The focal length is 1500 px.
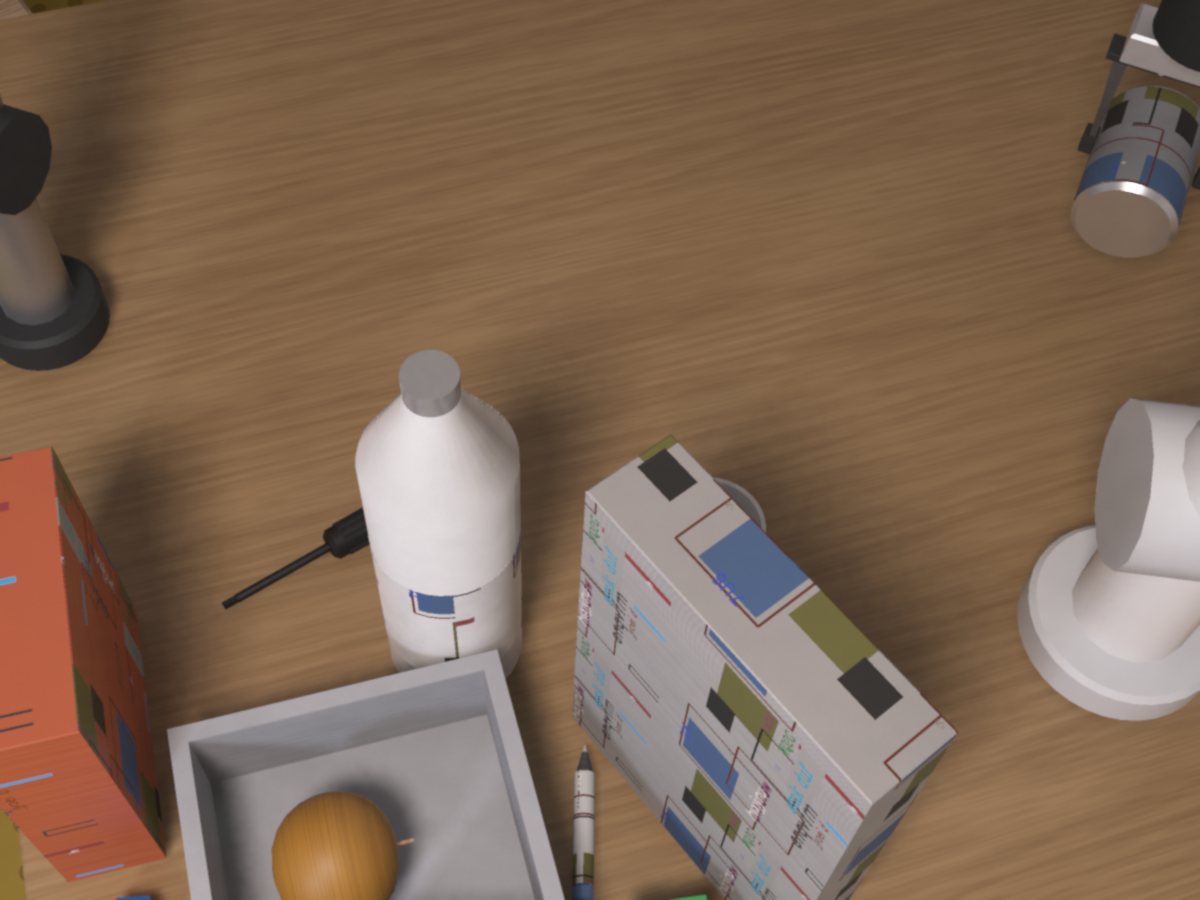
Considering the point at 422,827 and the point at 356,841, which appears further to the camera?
the point at 422,827

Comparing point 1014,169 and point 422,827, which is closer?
point 422,827

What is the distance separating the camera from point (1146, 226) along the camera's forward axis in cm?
106.3

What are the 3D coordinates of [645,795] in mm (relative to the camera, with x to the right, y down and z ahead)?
(28, 216, 940)

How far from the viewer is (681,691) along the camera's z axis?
0.778 meters

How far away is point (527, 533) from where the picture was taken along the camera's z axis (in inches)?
41.39

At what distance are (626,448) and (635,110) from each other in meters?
0.337

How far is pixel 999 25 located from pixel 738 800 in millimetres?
833

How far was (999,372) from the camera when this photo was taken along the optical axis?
1.140 metres

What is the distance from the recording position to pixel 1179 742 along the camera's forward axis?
988 millimetres

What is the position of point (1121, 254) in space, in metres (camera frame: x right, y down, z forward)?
(0.379, -0.142, 1.093)

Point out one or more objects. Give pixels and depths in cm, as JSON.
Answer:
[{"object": "box", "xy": [739, 690], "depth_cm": 71.0}, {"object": "marker", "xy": [583, 830], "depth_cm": 92.8}]

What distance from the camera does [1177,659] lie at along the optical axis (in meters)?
0.981

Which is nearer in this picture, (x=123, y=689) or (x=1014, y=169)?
(x=123, y=689)

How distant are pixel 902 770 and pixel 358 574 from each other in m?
0.475

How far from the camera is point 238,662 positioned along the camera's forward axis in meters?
0.992

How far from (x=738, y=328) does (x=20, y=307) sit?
1.721 ft

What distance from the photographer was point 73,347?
1095 millimetres
